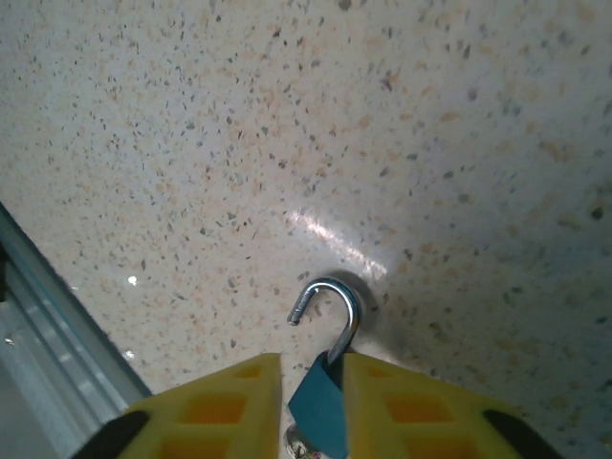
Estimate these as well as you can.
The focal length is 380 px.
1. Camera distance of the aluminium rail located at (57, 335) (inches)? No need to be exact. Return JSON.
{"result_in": 10}
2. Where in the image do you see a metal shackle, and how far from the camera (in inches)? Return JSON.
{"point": [350, 304], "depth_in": 4}
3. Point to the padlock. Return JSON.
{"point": [321, 413]}
